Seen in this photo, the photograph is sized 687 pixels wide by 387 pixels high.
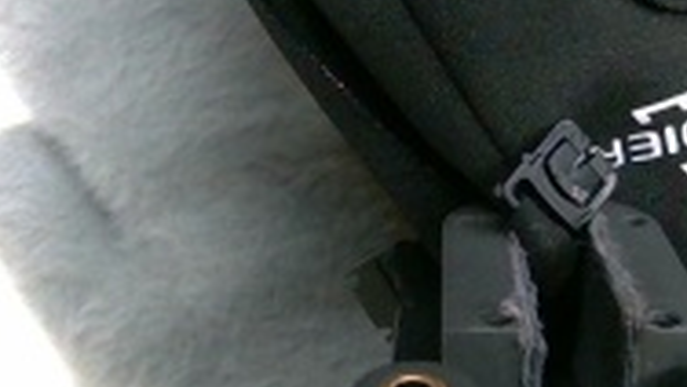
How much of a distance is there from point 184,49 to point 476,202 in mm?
124

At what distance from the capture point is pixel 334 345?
16.7 cm

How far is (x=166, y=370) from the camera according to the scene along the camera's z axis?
0.165 metres

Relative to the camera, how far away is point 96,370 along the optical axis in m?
0.170

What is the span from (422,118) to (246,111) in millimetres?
106

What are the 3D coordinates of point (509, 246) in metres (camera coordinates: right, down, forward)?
(0.018, 0.006, 0.084)

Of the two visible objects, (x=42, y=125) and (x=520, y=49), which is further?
(x=42, y=125)

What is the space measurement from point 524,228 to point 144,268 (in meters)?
0.108

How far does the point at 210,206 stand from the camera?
0.177 meters

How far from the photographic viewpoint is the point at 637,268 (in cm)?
7.6

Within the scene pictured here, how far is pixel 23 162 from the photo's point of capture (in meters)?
0.199

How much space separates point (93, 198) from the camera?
0.615 feet

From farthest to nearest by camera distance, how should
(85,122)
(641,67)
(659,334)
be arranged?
(85,122), (641,67), (659,334)

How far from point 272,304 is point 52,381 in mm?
82

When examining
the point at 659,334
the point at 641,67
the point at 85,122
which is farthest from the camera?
the point at 85,122

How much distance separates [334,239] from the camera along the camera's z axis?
177 millimetres

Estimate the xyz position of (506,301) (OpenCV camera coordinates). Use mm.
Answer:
(16, 10, 74)

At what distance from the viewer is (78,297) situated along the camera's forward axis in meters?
0.178

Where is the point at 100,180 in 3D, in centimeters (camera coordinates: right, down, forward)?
(-5.2, -0.3, 18.6)

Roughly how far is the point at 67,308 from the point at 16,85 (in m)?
0.060

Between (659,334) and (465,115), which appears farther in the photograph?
(465,115)

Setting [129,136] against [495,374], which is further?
[129,136]
